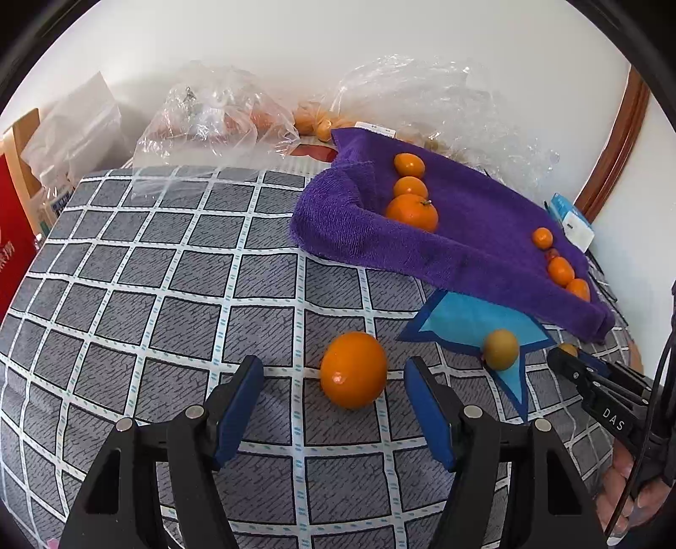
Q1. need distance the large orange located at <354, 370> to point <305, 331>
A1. Measured point to point, the large orange located at <354, 370> and point <305, 331> are 1.6 inches apart.

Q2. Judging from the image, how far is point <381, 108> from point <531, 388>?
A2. The segment joining point <381, 108> and point <531, 388> has a length of 15.6 inches.

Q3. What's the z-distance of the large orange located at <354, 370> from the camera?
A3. The depth of the large orange located at <354, 370> is 4.1 inches.

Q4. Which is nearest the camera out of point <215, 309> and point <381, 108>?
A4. Comparing point <215, 309> and point <381, 108>, the smaller distance from the camera belongs to point <215, 309>.

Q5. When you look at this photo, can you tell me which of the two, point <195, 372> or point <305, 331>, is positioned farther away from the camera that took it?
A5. Of point <195, 372> and point <305, 331>, the more remote from the camera is point <305, 331>.

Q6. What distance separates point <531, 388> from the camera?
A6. Relative to the camera, point <531, 388> sits at a depth of 5.6 inches.

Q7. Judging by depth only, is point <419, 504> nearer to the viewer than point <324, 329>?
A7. yes

